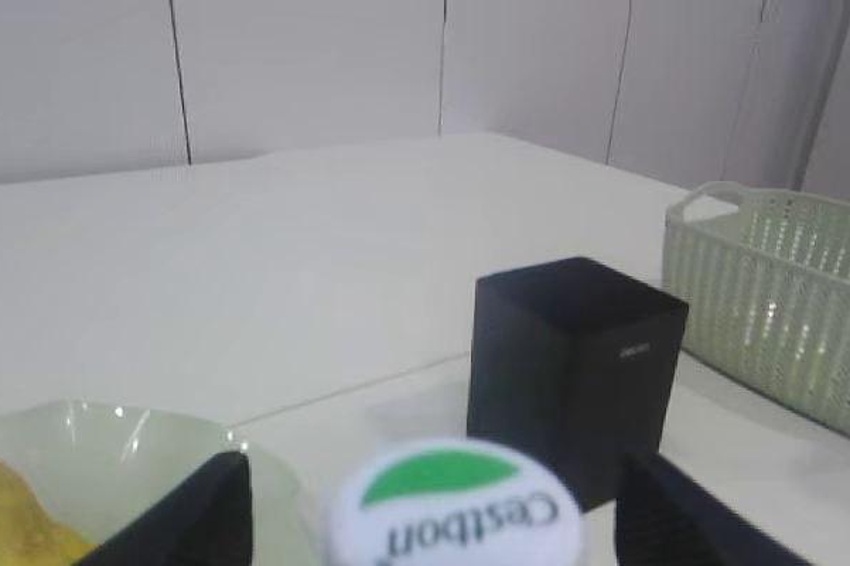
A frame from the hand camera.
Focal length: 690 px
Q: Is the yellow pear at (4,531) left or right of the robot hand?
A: left
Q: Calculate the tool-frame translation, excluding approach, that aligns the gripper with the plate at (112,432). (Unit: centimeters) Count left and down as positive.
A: (15.1, 9.9)
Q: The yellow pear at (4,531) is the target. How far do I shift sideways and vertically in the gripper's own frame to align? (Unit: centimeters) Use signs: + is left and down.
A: (13.7, 7.3)
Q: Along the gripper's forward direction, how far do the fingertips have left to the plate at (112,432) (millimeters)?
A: 190
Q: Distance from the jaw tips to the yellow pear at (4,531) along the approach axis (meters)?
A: 0.084
